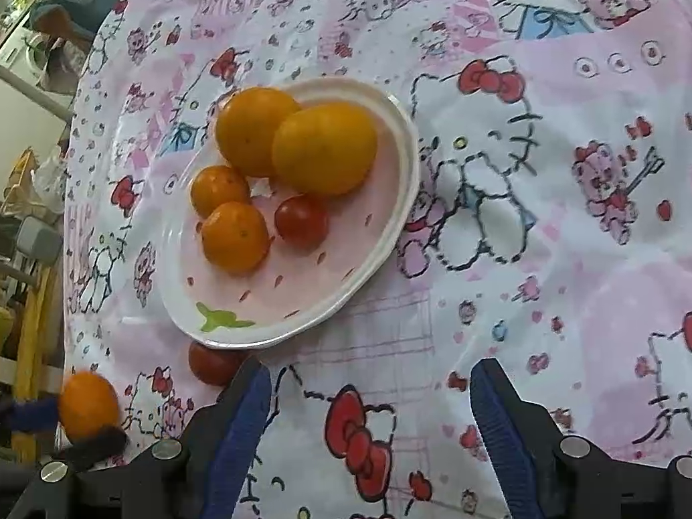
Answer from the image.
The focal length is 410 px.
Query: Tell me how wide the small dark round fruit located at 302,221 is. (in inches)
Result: Approx. 1.3 inches
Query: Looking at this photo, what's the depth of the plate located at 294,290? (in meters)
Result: Approx. 0.241 meters
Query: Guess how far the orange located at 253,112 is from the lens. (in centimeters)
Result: Approx. 24.7 centimeters
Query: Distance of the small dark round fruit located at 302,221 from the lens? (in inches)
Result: Approx. 9.2 inches
